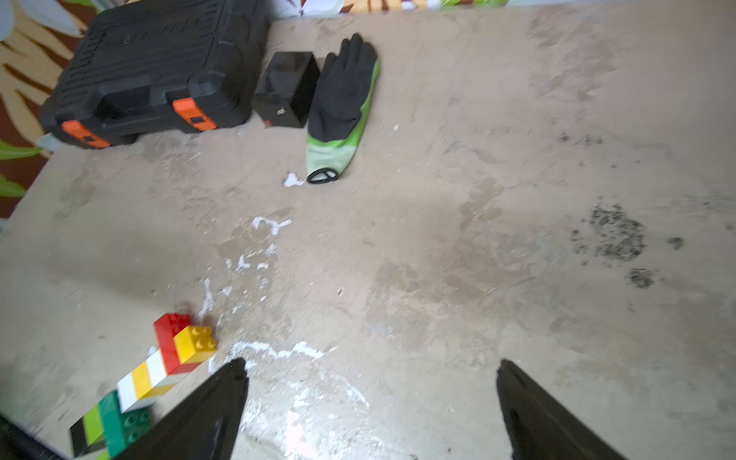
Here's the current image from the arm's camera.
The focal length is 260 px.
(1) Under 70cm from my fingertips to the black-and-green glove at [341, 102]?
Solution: Yes
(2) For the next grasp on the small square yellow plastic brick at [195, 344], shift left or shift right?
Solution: Left
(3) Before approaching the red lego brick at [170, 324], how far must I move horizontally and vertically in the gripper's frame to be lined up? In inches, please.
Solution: Left by 9.2in; down by 5.6in
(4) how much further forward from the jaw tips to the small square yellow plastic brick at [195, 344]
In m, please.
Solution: About 0.144m
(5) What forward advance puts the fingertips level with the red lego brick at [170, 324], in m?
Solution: About 0.161m
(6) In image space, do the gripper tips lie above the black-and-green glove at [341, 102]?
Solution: No
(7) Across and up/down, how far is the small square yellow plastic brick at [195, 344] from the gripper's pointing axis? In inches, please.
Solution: Left by 7.7in; down by 6.0in
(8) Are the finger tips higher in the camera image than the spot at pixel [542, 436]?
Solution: Yes
